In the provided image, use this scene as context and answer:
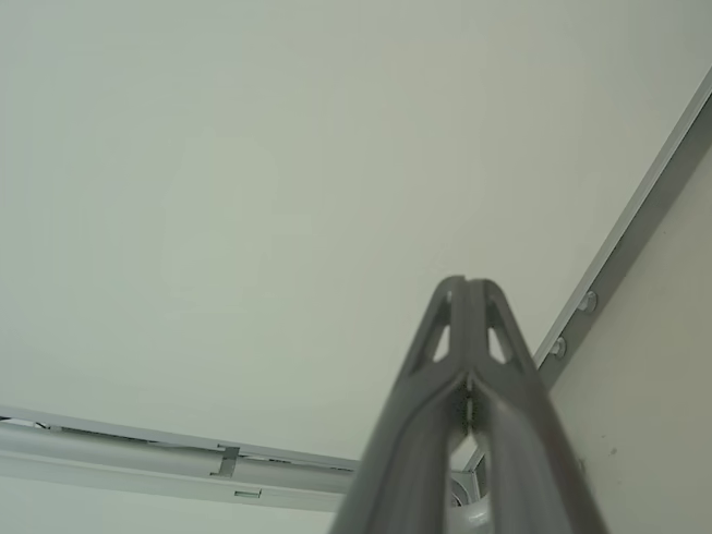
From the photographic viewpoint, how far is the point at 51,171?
0.666m

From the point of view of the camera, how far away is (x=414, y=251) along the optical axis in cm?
72.3

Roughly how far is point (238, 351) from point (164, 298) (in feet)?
0.420

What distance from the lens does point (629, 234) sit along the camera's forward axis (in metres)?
0.779

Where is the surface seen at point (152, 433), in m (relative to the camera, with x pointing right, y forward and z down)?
(-0.312, 0.906, 0.259)

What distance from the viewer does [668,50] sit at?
0.568m

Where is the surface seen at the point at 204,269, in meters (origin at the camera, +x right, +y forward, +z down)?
(-0.193, 0.741, 0.003)

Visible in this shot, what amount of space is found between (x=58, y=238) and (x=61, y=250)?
0.018 meters

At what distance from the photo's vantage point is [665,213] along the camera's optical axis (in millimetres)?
709

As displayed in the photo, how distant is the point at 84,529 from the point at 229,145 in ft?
1.643

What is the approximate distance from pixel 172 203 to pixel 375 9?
1.092ft

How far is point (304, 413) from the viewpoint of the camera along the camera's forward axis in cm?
89.0

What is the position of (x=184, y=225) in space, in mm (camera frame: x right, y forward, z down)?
(-208, 707, -52)

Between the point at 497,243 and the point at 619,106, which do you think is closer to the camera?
the point at 619,106

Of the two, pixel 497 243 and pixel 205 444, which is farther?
pixel 205 444

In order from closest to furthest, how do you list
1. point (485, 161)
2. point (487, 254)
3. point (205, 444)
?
point (485, 161) → point (487, 254) → point (205, 444)

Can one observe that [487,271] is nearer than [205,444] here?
Yes

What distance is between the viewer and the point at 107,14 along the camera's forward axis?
57.5cm

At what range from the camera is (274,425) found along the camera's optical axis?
903 mm

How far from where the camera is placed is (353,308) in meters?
0.778

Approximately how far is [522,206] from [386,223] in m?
0.182

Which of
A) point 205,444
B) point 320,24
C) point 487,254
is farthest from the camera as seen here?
point 205,444

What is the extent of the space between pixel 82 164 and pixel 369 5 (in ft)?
1.216
